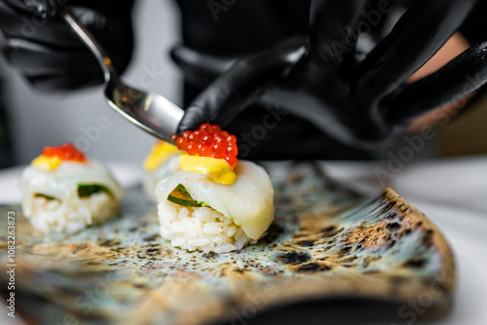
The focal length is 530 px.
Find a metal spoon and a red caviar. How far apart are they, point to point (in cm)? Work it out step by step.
Metal spoon: at (129, 96), depth ≈ 25.3 cm
Red caviar: at (208, 143), depth ≈ 20.8 cm
Offset across the image ≈ 4.7 cm
Depth offset = 25.3 - 20.8 = 4.5 cm
Distance = √(offset across the image² + depth offset²) = √(4.7² + 4.5²) = 6.5 cm
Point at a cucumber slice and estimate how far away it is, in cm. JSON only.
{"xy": [184, 198], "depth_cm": 20.9}
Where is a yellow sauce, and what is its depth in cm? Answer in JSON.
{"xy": [209, 168], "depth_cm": 20.2}
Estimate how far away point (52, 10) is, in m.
0.264
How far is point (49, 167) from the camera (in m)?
0.246
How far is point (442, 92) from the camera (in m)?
0.221
